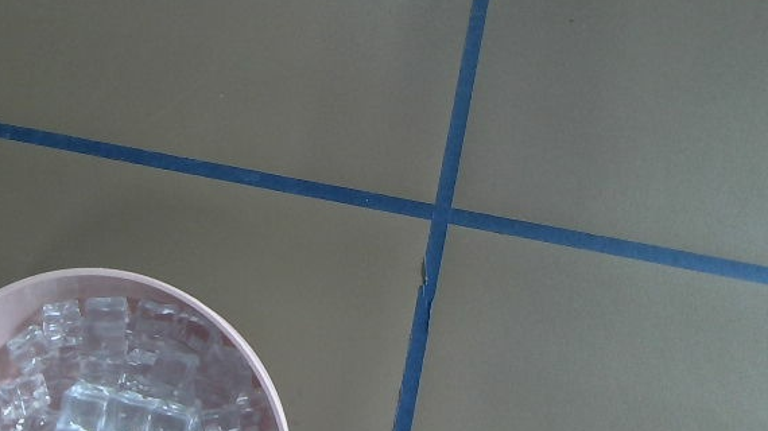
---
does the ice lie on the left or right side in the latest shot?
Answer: left
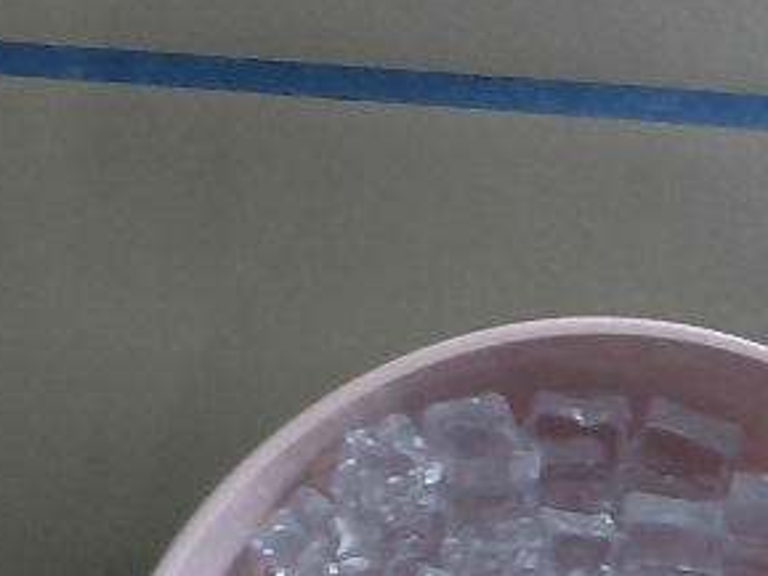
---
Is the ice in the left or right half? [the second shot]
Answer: right
